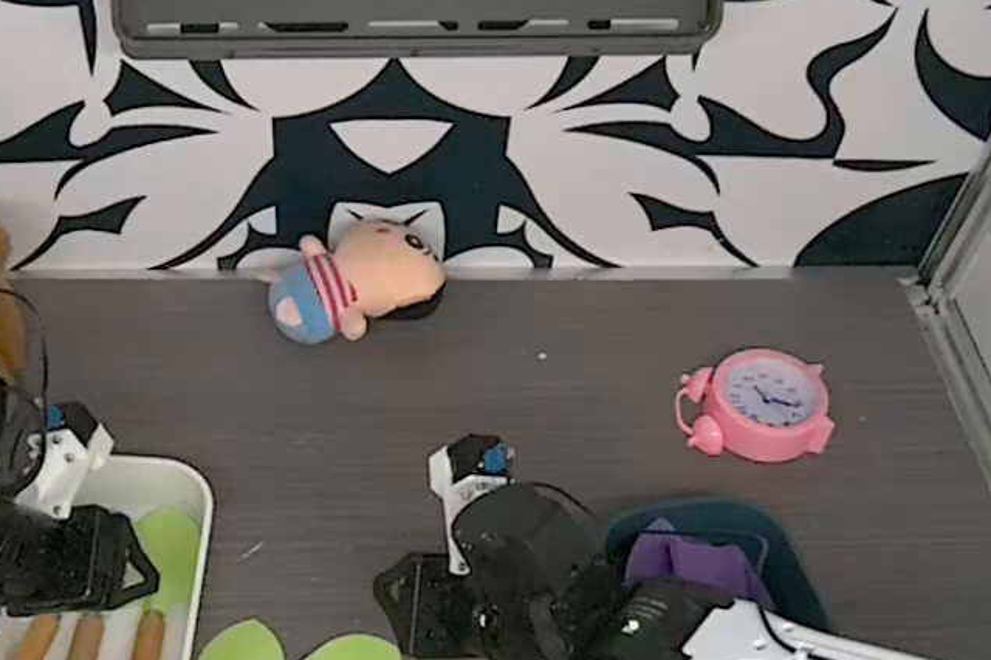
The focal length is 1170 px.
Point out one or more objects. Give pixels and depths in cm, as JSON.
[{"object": "pink alarm clock", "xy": [757, 402], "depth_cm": 109.7}, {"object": "teal storage box", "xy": [792, 584], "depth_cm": 95.8}, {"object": "small plush doll", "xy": [381, 268], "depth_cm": 113.4}]
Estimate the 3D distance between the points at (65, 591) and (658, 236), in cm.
75.2
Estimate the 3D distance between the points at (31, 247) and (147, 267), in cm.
12.3
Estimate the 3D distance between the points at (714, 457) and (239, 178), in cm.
53.3
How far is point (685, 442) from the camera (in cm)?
109.4
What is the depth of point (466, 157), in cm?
116.4
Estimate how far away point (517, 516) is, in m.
0.652
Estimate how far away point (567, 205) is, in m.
1.210
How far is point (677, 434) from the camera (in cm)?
110.7
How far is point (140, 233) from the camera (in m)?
1.229
